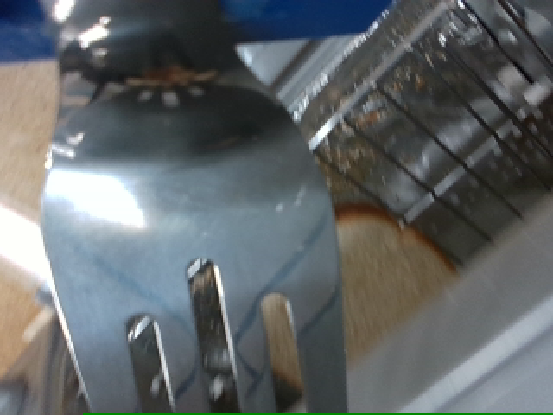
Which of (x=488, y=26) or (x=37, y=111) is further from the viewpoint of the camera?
(x=37, y=111)

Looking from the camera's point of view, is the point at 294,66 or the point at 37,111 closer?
the point at 294,66

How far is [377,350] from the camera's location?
0.508ft

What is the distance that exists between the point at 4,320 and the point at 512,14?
0.370 metres

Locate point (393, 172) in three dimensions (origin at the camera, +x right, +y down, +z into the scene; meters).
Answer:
(0.063, -0.019, 0.306)

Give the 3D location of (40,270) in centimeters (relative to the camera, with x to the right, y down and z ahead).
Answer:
(-17.2, 4.6, 37.6)

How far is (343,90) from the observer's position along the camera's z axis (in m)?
0.269

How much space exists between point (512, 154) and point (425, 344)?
0.182 meters

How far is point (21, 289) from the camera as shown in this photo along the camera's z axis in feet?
1.252

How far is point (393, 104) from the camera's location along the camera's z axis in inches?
10.90

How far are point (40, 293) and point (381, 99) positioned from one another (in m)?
0.227

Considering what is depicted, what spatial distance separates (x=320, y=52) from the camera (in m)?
0.245

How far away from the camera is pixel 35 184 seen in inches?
13.64

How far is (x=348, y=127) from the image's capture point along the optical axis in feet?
0.935

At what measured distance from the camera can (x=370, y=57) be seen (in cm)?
26.0

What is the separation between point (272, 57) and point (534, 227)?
0.158 metres

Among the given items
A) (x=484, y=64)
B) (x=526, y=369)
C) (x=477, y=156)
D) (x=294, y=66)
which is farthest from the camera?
(x=477, y=156)

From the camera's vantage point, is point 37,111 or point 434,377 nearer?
point 434,377

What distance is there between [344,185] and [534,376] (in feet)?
0.581

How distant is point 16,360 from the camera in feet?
1.078

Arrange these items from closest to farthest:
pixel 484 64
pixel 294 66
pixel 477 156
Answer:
pixel 294 66, pixel 484 64, pixel 477 156

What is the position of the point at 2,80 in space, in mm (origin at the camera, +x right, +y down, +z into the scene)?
(-163, -72, 308)
